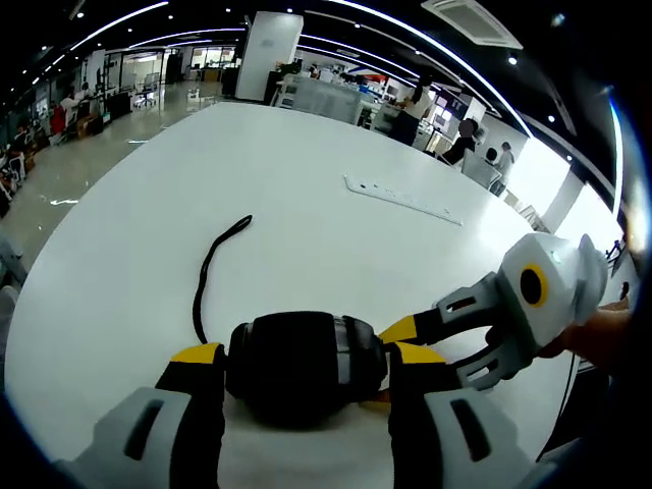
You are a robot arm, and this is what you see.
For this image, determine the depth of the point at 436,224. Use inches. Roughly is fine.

Roughly 15 in.

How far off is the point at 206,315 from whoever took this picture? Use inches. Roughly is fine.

Its depth is about 6 in.

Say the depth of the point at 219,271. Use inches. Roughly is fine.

The camera is 7 in from the point at 219,271.

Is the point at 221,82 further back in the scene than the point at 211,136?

Yes

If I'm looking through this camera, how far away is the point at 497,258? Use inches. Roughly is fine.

Maybe 15 in.

